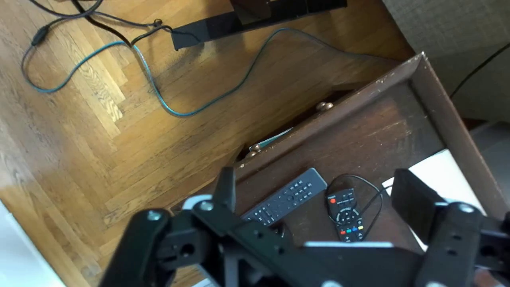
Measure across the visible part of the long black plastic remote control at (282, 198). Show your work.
Real size ≈ 4.4 cm
Edge pixels: (277, 191), (291, 211)
Apparent size = √((291 − 277)² + (211 − 191)²) = 24 px
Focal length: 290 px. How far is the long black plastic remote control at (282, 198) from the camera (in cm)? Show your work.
Distance = focal length × real size / apparent size = 290 × 4.4 / 24 = 53.2 cm
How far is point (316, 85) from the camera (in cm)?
121.5
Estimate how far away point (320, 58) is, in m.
1.190
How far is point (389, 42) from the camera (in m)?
1.165
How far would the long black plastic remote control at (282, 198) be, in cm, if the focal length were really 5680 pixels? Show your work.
Distance = focal length × real size / apparent size = 5680 × 4.4 / 24 = 1041.3 cm
